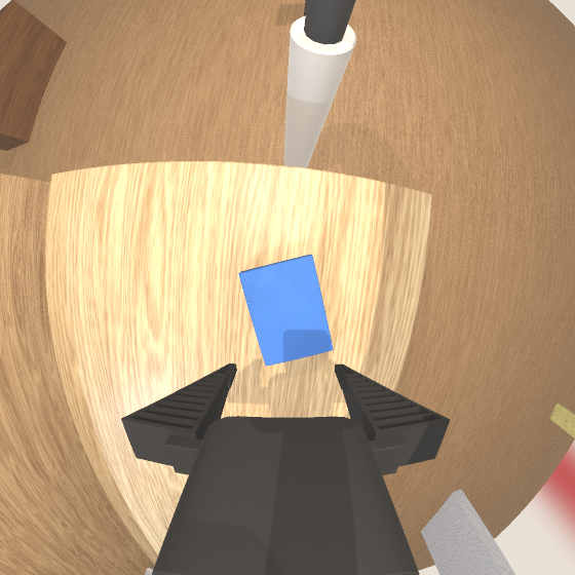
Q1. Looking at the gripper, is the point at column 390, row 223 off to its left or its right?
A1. right

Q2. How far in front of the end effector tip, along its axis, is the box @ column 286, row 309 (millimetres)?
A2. 127 mm

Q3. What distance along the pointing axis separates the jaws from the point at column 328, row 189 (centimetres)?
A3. 15 cm

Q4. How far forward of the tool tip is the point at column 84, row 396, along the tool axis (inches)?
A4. 6 in

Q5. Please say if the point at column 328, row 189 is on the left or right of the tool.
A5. right

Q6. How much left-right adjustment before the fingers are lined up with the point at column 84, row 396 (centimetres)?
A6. left by 35 cm

